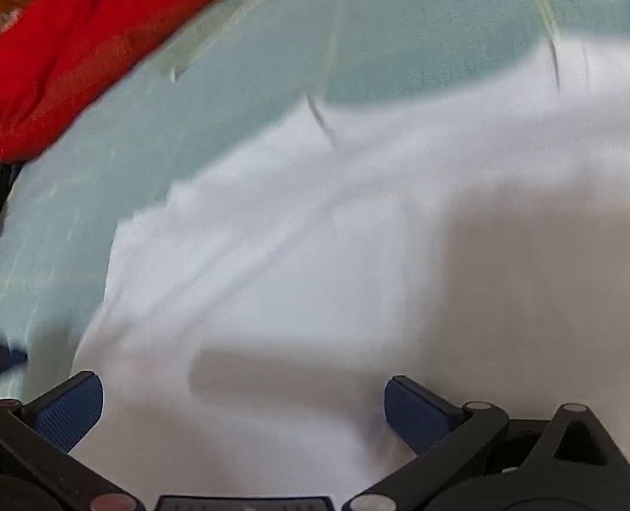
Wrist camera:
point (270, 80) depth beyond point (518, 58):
13.7 cm
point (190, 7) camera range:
57.0 cm
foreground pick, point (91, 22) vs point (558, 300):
point (558, 300)
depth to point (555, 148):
16.6 cm
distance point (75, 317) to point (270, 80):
25.7 cm
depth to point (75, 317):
33.0 cm
